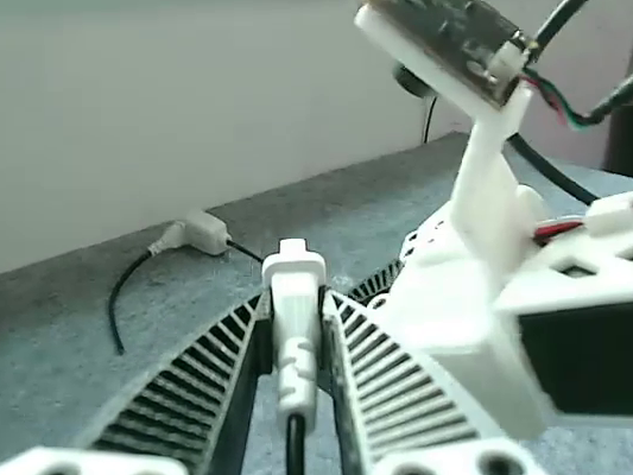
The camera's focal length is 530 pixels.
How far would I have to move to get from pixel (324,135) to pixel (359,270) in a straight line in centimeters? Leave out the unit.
23.8
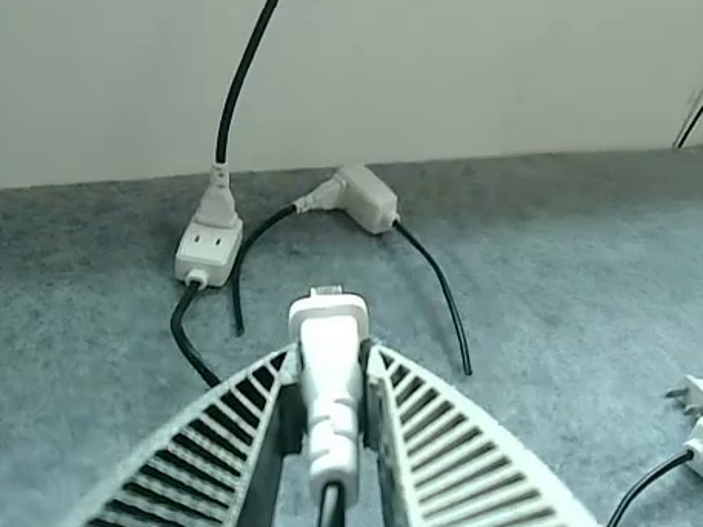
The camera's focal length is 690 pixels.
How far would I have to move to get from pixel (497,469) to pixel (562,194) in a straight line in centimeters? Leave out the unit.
49.3
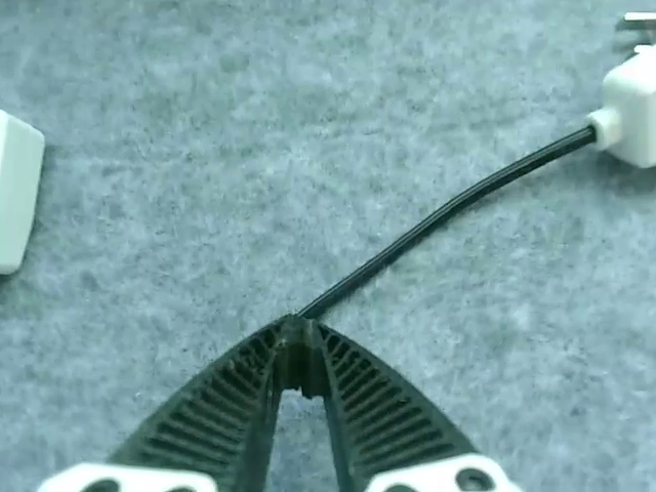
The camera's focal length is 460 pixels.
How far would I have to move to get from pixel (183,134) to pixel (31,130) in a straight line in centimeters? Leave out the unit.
4.7
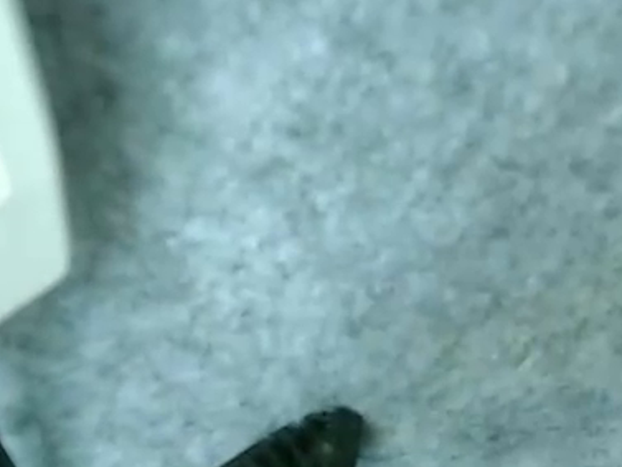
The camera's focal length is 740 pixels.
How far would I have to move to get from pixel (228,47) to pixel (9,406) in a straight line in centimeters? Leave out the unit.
5.3
